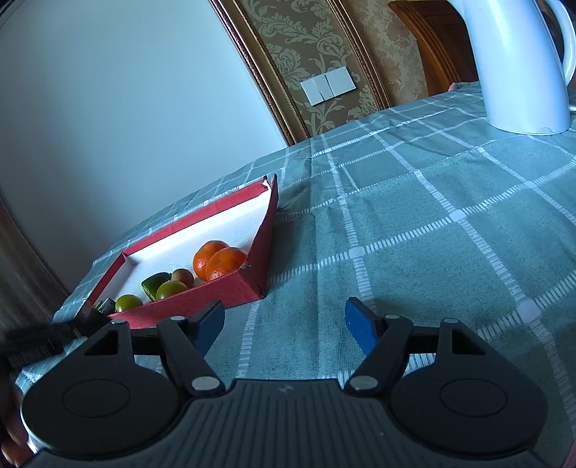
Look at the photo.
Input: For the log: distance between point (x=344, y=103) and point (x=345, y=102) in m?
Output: 0.006
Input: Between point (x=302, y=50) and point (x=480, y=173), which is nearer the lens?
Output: point (x=480, y=173)
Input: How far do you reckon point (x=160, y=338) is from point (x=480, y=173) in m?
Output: 0.285
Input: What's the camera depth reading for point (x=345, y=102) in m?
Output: 0.802
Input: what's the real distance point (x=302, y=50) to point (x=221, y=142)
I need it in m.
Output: 0.417
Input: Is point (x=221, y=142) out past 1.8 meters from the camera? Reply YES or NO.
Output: NO.
